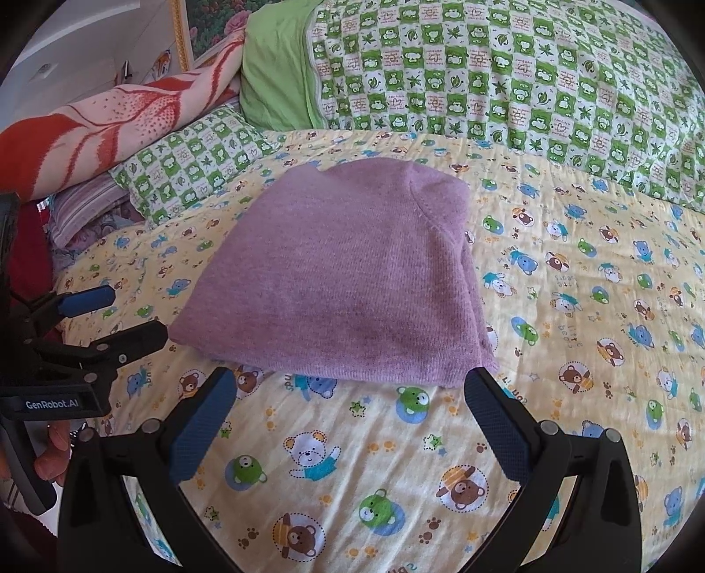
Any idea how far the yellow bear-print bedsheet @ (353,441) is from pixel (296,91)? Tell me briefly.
Close to 64.3 centimeters.
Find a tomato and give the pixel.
No tomato in view, so I can't say.
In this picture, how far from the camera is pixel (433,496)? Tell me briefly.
11.6 centimeters from the camera.
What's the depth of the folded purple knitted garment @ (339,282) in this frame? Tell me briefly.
Somewhere near 17.8 centimeters.
